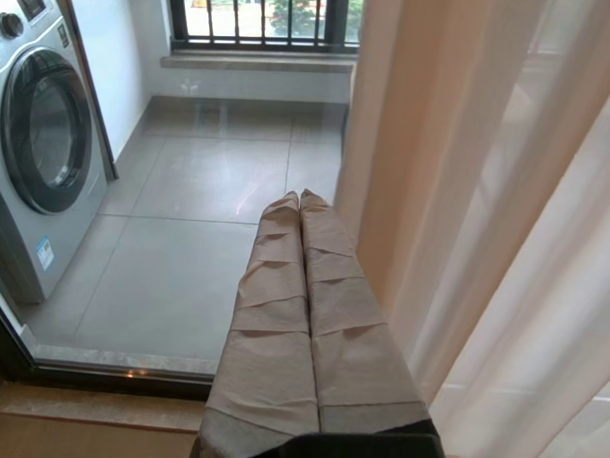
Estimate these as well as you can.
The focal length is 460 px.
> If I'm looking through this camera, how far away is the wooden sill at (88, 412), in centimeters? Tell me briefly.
In this image, the depth of the wooden sill at (88, 412) is roughly 109.6 cm.
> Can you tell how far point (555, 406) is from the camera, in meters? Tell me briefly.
Point (555, 406) has a depth from the camera of 0.781 m.
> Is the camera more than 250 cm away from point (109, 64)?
No.
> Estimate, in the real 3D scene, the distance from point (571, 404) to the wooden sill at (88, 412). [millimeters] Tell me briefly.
Point (571, 404) and the wooden sill at (88, 412) are 1048 mm apart.
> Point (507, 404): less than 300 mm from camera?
No.
